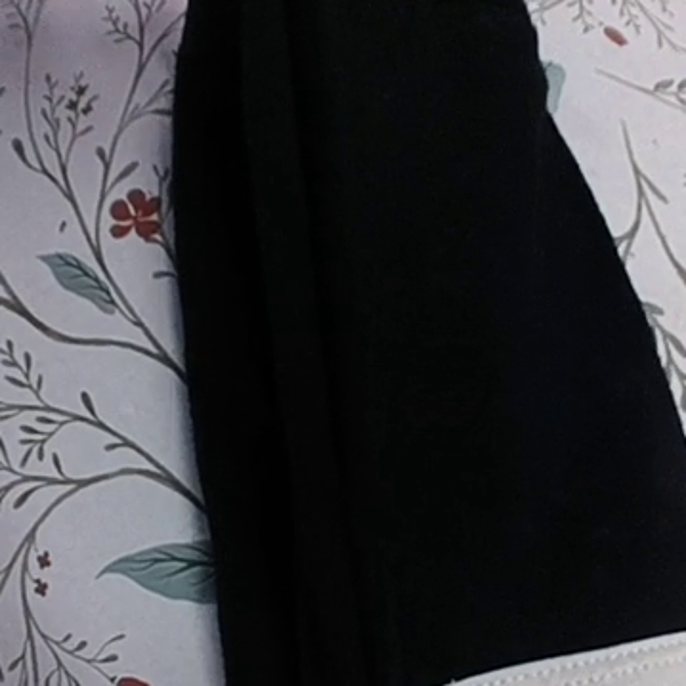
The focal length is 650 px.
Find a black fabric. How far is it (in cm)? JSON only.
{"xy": [448, 474], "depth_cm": 13.1}
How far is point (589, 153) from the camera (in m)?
0.156
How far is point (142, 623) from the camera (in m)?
0.135
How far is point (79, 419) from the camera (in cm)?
14.3
